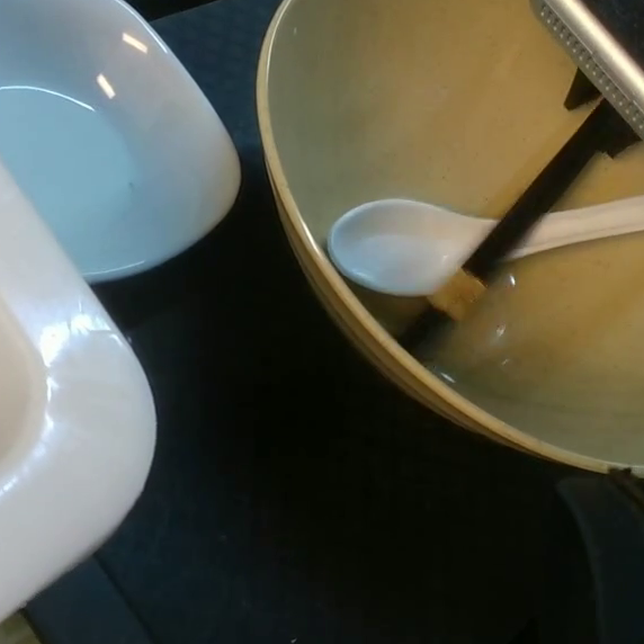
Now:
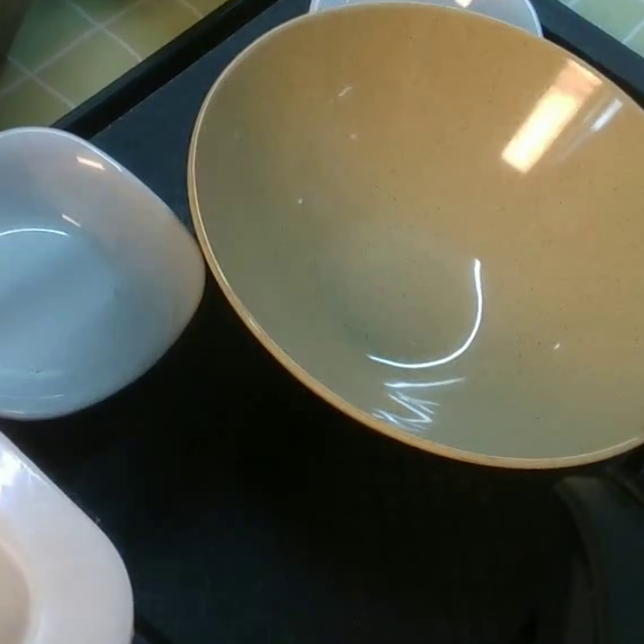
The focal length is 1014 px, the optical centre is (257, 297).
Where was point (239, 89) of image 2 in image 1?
out of view
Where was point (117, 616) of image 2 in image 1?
[136, 452]
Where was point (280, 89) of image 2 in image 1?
[368, 13]
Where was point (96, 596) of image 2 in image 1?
[116, 423]
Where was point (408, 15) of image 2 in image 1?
out of view
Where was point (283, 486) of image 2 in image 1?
[268, 440]
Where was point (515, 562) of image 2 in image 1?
[500, 586]
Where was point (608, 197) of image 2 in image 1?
out of view
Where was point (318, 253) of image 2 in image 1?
[355, 207]
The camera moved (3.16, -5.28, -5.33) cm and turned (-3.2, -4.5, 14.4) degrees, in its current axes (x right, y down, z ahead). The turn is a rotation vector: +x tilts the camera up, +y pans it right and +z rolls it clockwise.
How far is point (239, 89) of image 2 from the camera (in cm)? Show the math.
Match in image 1: out of view, so can't triangulate
Depth by eye ~ 41.8 cm
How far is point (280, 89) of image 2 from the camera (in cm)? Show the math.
Match in image 1: (368, 13)
Lens distortion: small
Corrected for the turn = (368, 13) rotated by (3.2, 4.5, -14.4) degrees = (368, -81)
Disparity in y = -81 - 89 = -170 px
Pixels from centre = -81 - 297 = -378 px
Depth = (focal length * move down - pixels from centre * move ahead) / disparity = (1014 * (-5.28) - (-378) * (-5.33)) / (-170) = (-5353.92 - 2014.74) / (-170) = -7368.66 / (-170) = 43.3 cm
